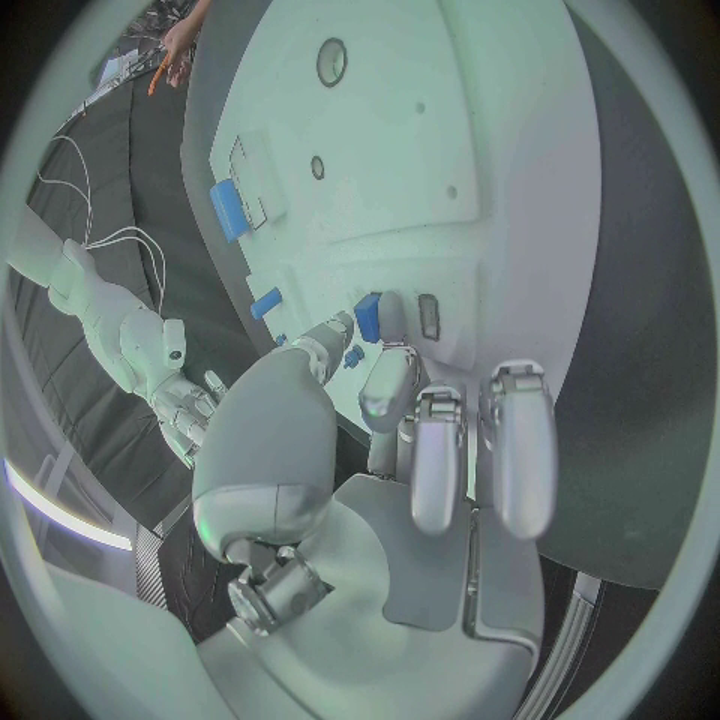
Guess how far the point at (387,275) is from the lens. (in inches) Leave out the unit.
=> 4.5
Guess how far the point at (380,227) is from the lens. (in inches) Leave out the unit.
=> 3.9
Guess how far the point at (390,306) is from the lens. (in inches) Leave out the unit.
=> 4.4
Guess how far the point at (203,258) is from the lens. (in inches) Leave out the unit.
=> 30.1
Guess how far the point at (443,270) is from the lens. (in inches) Leave out the unit.
=> 3.6
Guess how far the point at (417,191) is from the lens. (in inches) Leave out the unit.
=> 3.0
What's the camera depth reading for the point at (453,246)? (in inches) Leave out the unit.
=> 3.4
The point at (380,227) is how far from the point at (417,191)? (in inches) Leave out the unit.
=> 1.1
